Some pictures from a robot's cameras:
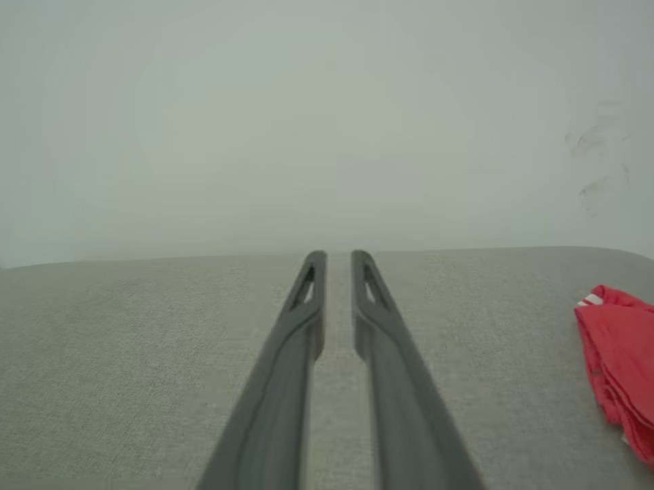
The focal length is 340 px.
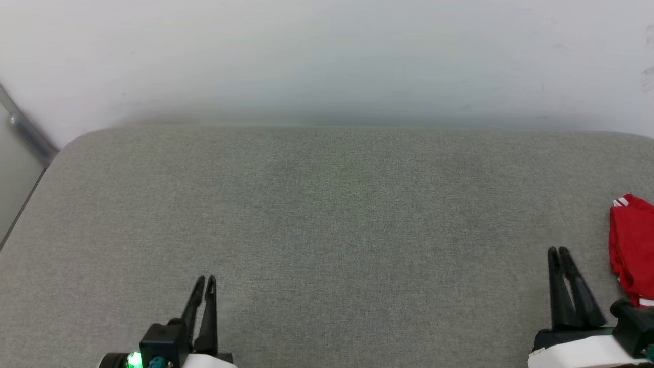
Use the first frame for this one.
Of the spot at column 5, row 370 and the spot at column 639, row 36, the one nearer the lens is the spot at column 5, row 370.
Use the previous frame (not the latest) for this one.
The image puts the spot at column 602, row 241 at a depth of sixty-one centimetres.
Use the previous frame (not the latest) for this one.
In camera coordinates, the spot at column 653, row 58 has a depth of forty-seven centimetres.
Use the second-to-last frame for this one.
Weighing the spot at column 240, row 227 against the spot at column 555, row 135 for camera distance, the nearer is the spot at column 555, row 135.
